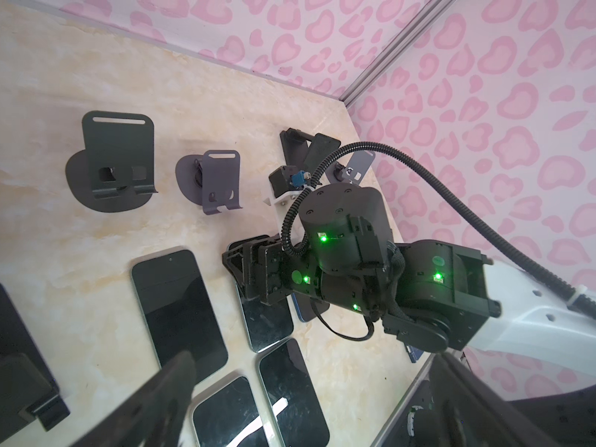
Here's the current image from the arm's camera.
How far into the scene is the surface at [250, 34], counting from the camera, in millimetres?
Roughly 517 millimetres.
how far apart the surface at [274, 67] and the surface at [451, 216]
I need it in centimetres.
They're about 59.0 centimetres apart.
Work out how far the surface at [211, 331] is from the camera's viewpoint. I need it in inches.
12.7 inches or so.
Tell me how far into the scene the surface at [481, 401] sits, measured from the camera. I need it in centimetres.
Around 6.6 centimetres.
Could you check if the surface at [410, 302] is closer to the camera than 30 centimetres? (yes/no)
yes
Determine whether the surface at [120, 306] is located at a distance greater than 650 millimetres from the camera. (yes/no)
no
